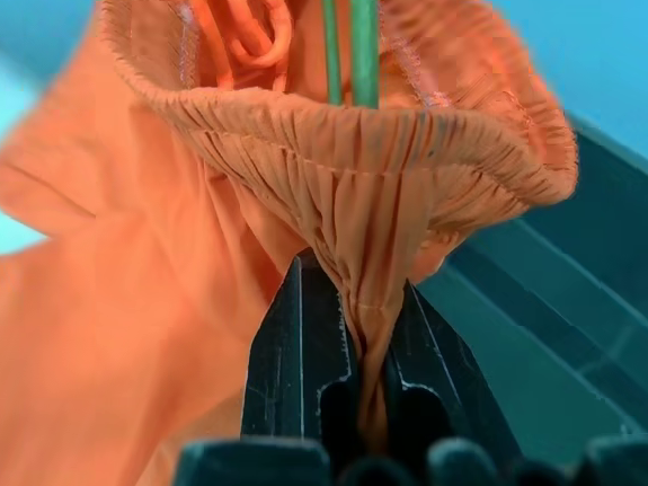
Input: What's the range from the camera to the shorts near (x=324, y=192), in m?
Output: 0.059
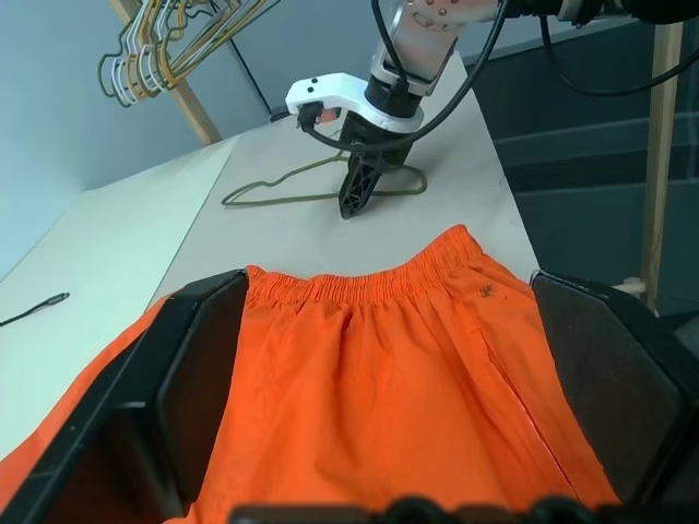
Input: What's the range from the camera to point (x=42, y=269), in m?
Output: 0.643
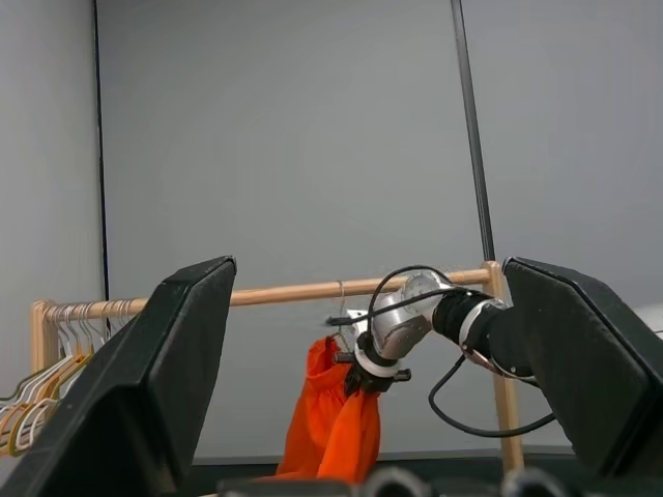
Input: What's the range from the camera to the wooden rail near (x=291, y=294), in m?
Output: 0.636
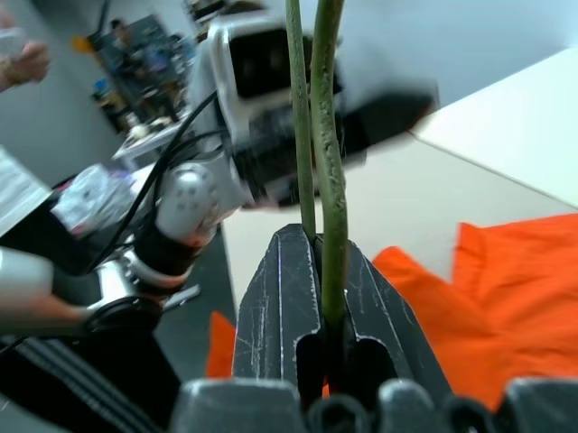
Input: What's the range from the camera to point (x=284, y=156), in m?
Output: 0.173
